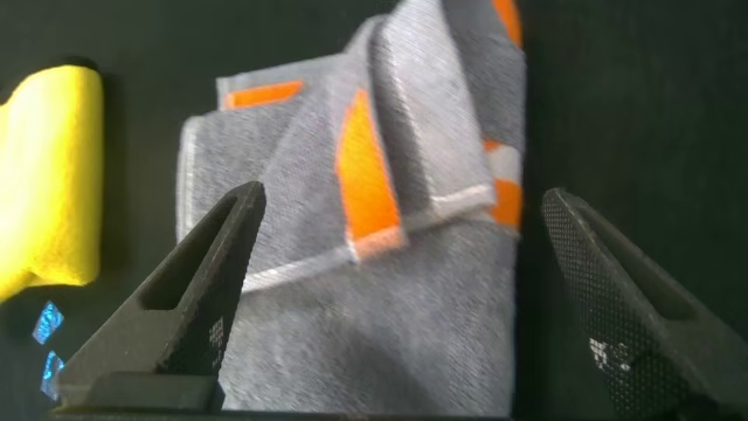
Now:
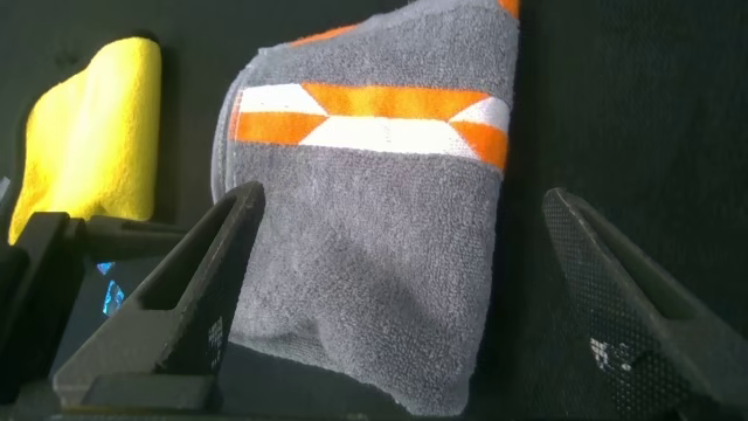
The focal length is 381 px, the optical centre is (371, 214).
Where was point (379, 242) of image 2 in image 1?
[379, 323]
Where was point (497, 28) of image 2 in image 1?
[505, 64]
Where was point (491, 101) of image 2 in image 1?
[503, 150]
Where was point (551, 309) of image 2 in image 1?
[579, 386]
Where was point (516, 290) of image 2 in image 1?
[537, 364]
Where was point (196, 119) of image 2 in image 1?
[148, 160]
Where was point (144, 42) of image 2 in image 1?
[80, 71]
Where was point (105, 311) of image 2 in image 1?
[44, 387]
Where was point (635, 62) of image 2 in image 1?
[651, 99]
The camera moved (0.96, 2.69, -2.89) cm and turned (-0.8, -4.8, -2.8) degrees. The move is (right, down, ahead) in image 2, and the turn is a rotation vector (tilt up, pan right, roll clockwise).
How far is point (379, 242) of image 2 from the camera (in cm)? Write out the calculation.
In image 1: (379, 323)
Lens distortion: small
With the camera's turn undone = (379, 323) rotated by (0.8, 4.8, 2.8) degrees = (406, 319)
Shift in y = 319 − 242 = 77 px
Pixels from centre = 319 − 214 = 105 px
Depth = (focal length × move down − pixels from centre × move ahead) / shift = (381 × 2.69 − 105 × (-2.89)) / 77 = (1024.89 − (-303.45)) / 77 = 1328.34 / 77 = 17.3 cm
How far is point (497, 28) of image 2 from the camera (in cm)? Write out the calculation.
In image 1: (505, 64)
Lens distortion: small
With the camera's turn undone = (505, 64) rotated by (0.8, 4.8, 2.8) degrees = (551, 60)
Shift in x = 551 − 497 = 54 px
Pixels from centre = 551 − 371 = 180 px
Depth = (focal length × move right − pixels from centre × move ahead) / shift = (381 × 0.96 − 180 × (-2.89)) / 54 = (365.76 − (-520.2)) / 54 = 885.96 / 54 = 16.4 cm
